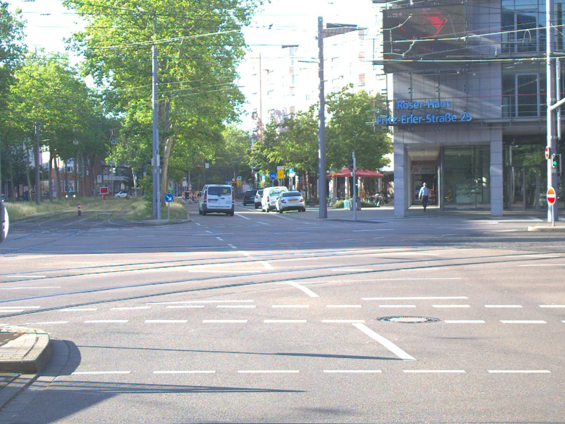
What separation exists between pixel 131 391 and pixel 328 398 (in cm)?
164

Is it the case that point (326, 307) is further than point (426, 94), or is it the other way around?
point (426, 94)

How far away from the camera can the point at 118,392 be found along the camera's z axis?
9348 mm

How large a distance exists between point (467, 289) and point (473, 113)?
4425cm

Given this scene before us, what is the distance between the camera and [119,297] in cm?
1810

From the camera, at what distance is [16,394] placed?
9092 mm

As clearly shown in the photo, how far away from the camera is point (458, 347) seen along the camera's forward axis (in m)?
12.1

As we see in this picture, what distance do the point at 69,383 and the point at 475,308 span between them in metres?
7.28

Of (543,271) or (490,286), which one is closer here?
(490,286)

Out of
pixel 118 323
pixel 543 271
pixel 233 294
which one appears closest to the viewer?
pixel 118 323

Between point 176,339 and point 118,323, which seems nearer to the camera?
point 176,339

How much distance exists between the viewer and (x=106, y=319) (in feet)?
47.7

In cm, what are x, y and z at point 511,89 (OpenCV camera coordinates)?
(1181, -625, 6263)

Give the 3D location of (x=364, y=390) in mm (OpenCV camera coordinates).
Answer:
(636, 1374, 9377)

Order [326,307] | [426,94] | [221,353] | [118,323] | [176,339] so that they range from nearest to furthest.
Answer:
[221,353], [176,339], [118,323], [326,307], [426,94]

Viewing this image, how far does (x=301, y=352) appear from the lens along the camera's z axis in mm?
11581

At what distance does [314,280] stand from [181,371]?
1030 centimetres

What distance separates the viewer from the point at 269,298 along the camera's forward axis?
17482 mm

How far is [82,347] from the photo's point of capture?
39.1 feet

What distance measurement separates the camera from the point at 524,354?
11.6m

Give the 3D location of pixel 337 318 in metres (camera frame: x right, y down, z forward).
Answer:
(0.67, 1.28, 14.66)

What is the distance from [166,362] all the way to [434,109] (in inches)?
2128

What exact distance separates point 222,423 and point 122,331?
5449 millimetres
